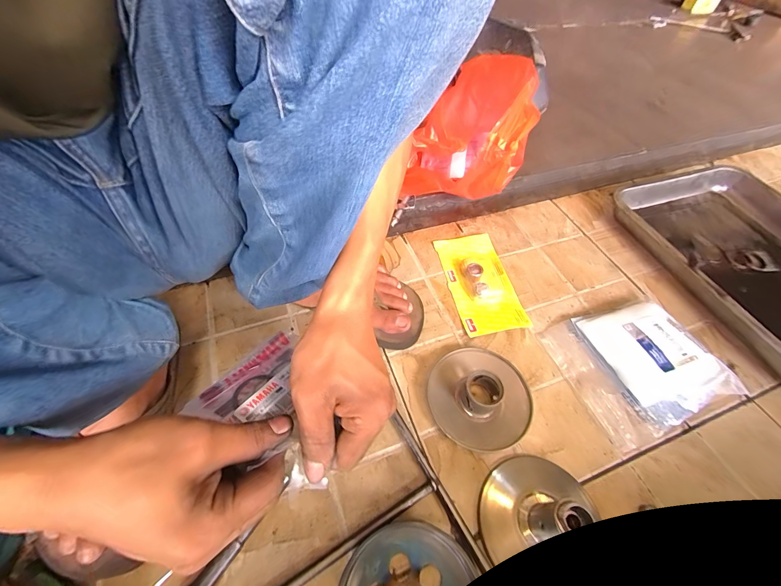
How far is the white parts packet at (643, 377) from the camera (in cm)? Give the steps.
Edges: (579, 316), (661, 439)
Physical span ≈ 18.4 cm
Apparent span = √((661 − 579)² + (439 − 316)²) = 148 px
Focal length ≈ 330 px
Distance from the camera = focal length × physical span ÷ apparent span = 330 × 18.4 ÷ 148 = 41.0 cm
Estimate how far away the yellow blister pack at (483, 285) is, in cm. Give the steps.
Edges: (462, 237), (499, 332)
Physical span ≈ 15.1 cm
Apparent span = √((499 − 462)² + (332 − 237)²) = 102 px
Distance from the camera = focal length × physical span ÷ apparent span = 330 × 15.1 ÷ 102 = 48.9 cm
